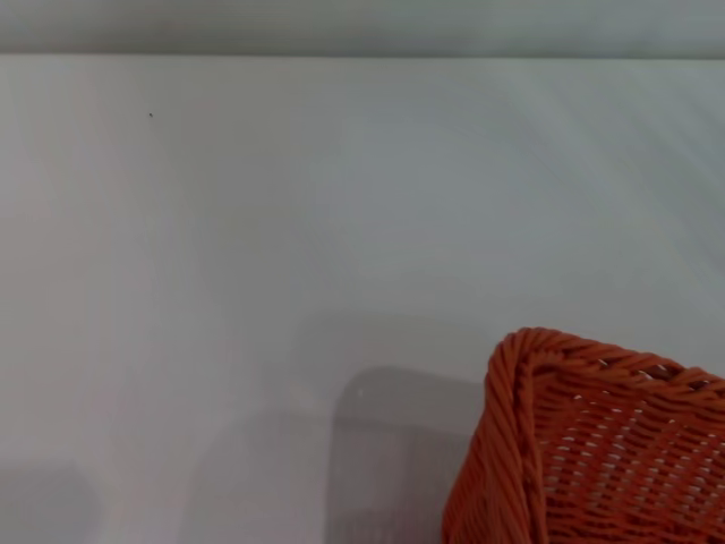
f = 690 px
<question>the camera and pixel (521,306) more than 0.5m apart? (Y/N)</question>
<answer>N.</answer>
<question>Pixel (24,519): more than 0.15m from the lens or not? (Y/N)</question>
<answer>Y.</answer>
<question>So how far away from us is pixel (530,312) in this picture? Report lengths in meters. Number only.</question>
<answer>0.383</answer>
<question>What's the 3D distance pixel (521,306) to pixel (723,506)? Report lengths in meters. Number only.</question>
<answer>0.134</answer>
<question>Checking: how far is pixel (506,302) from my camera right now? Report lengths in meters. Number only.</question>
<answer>0.383</answer>
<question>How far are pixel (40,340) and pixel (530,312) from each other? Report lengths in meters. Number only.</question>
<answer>0.249</answer>
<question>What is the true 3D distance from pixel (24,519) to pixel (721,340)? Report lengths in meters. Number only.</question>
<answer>0.382</answer>
